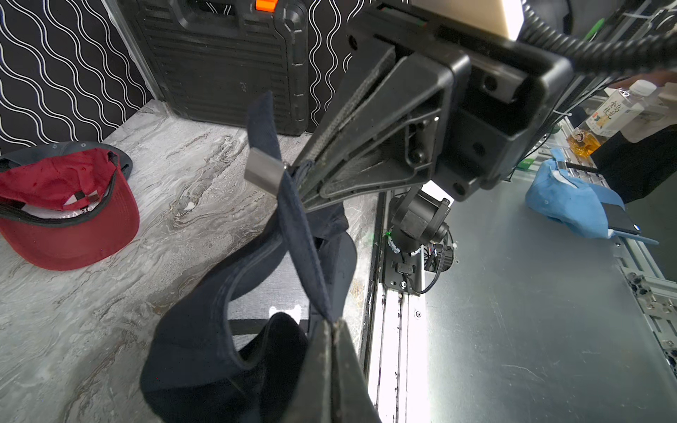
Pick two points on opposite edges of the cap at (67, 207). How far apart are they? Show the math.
Physical size ≈ 21.7 cm
Opposite edges: (63, 155), (73, 269)
Size in the image = √((73 − 63)² + (269 − 155)²) = 114 px
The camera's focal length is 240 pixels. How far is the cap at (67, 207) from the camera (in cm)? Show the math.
Depth = focal length × physical size ÷ size in the image = 240 × 21.7 ÷ 114 = 45.7 cm
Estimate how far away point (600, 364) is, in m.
0.399
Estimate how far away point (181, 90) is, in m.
0.584
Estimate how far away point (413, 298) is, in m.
0.435
